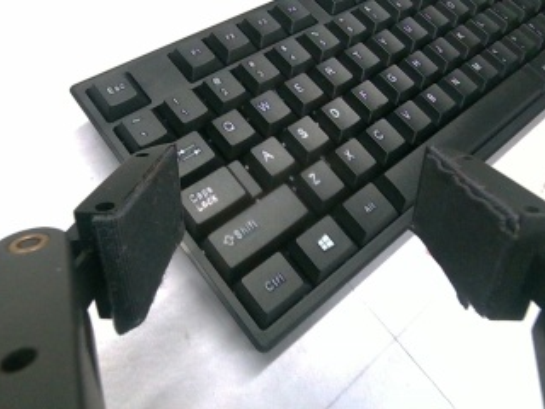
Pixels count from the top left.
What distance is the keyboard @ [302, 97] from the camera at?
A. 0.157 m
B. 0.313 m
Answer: A
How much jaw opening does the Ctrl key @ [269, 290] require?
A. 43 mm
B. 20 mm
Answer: B
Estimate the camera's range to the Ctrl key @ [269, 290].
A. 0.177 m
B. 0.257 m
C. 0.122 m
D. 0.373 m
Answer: C
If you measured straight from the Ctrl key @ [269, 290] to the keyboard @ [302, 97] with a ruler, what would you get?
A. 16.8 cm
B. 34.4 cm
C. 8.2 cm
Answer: C
